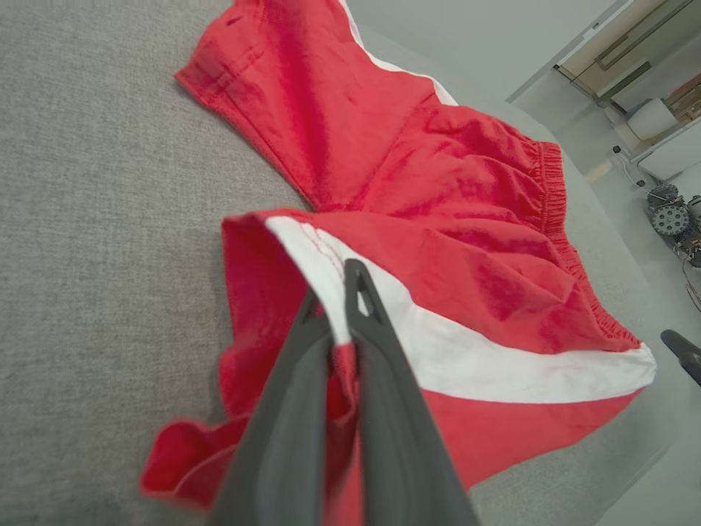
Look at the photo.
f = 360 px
Determine the distance from the spot at pixel (120, 504) to the spot at pixel (189, 261). [inches] Leave out the unit.
2.9

In this picture, how far from the camera is the spot at pixel (189, 261) (inches)? Leave out the unit.
4.9

Estimate the camera's range to the spot at pixel (120, 504). [inches] Leave out the unit.
3.6

For this image, is the camera closer to the spot at pixel (434, 226) or not, when compared with the spot at pixel (602, 322)? True or false?
true

The spot at pixel (455, 166) — depth (inches)? Leave out the unit.
9.3

